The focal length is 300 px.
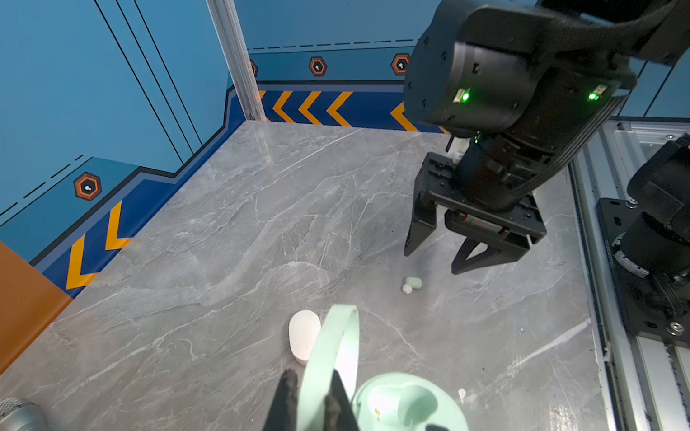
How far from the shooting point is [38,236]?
1.372ft

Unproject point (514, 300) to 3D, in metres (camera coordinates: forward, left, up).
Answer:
(0.401, -0.204, -0.098)

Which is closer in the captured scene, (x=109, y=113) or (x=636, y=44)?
(x=636, y=44)

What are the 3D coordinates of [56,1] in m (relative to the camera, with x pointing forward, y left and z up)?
(0.399, 0.428, 0.297)

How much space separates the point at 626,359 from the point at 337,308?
0.388 metres

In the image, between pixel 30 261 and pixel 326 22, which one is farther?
pixel 326 22

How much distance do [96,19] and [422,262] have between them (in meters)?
0.632

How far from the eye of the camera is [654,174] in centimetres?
34.0

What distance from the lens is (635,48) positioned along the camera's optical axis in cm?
17.7

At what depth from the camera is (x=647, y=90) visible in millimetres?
573

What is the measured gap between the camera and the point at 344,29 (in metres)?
0.648

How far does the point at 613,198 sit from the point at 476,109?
1.438 feet

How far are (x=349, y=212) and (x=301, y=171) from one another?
0.155 metres

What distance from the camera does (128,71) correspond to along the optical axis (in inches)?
20.28

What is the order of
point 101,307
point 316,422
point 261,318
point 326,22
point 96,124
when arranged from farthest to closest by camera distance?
point 326,22 > point 96,124 > point 101,307 > point 261,318 > point 316,422

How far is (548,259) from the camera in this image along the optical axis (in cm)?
43.5

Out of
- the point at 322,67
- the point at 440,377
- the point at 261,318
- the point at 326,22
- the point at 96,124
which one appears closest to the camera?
the point at 440,377

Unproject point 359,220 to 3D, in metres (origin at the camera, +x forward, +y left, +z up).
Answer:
(0.514, -0.020, -0.007)

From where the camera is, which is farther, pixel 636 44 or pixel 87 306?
pixel 87 306

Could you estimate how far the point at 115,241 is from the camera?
536 millimetres

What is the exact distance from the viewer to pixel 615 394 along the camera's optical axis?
33.3 centimetres

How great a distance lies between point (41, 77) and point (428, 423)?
2.006ft

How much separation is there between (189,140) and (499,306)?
0.671m
